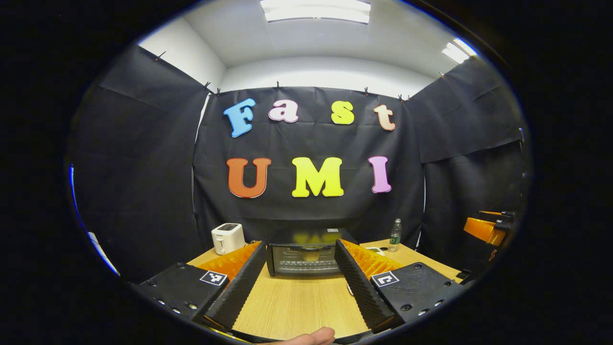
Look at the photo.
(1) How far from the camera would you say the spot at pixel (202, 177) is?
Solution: 87.3 cm
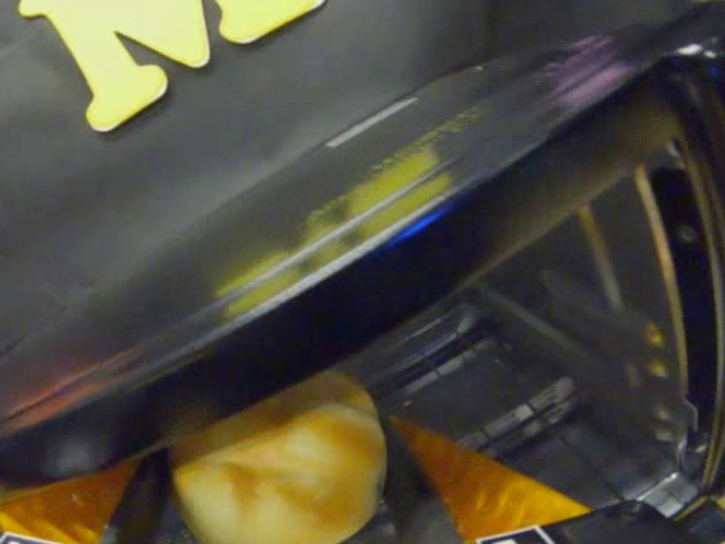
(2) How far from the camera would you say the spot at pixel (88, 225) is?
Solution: 49.6 cm
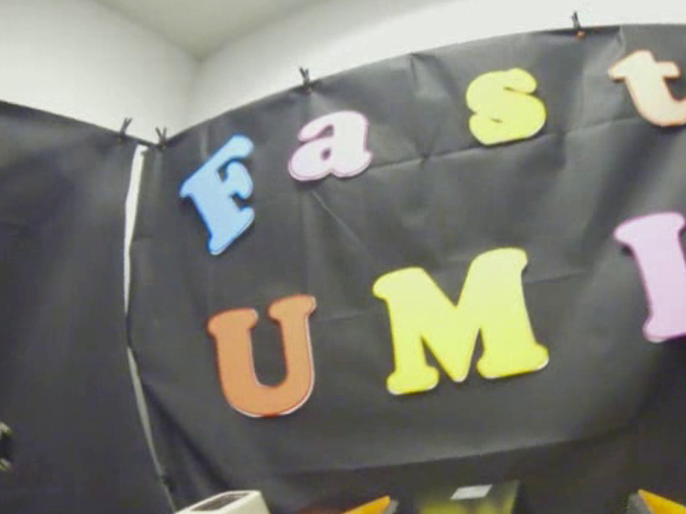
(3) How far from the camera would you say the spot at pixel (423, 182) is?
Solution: 107.2 cm
